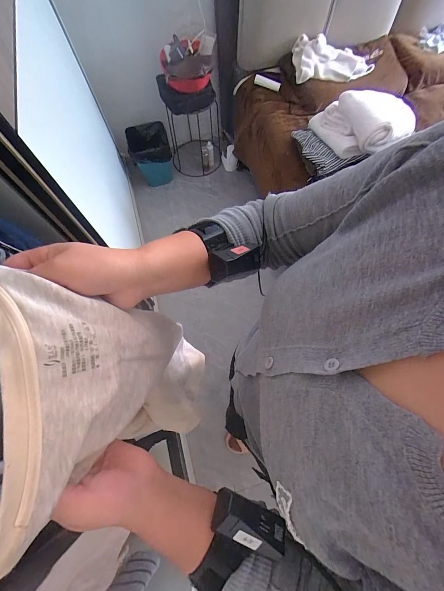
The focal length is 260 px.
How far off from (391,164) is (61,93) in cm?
159.8

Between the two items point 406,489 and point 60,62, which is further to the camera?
point 60,62

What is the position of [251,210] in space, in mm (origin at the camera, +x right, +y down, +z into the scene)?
(39, -114, 352)

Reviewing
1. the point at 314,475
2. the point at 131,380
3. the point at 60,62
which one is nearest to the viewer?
the point at 314,475

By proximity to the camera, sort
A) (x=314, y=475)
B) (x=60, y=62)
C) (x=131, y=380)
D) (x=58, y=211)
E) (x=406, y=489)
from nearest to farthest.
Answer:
(x=406, y=489) < (x=314, y=475) < (x=131, y=380) < (x=58, y=211) < (x=60, y=62)

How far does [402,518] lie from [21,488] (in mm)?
225

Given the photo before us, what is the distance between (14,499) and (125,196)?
69.16 inches

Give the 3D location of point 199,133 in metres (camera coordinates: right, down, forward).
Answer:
(-0.153, -1.105, 1.794)

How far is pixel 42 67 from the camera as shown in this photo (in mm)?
1135

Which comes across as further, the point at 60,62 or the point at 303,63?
the point at 303,63

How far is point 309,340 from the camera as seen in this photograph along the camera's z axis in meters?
0.230

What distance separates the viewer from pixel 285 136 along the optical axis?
130.4cm

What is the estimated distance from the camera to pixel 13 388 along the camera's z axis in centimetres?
17.3

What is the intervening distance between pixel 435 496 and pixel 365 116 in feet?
4.308

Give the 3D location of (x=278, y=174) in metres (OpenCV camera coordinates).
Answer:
(0.296, -0.639, 1.392)

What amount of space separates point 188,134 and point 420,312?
197.1cm

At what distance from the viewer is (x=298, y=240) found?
32.6 cm

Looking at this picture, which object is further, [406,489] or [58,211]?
[58,211]

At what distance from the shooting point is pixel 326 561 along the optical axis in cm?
19.5

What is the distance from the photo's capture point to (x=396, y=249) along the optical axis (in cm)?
20.1

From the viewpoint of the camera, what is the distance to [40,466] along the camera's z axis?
0.173 metres

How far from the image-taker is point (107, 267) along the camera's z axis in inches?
8.97

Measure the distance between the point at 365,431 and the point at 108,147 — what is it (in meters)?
1.812
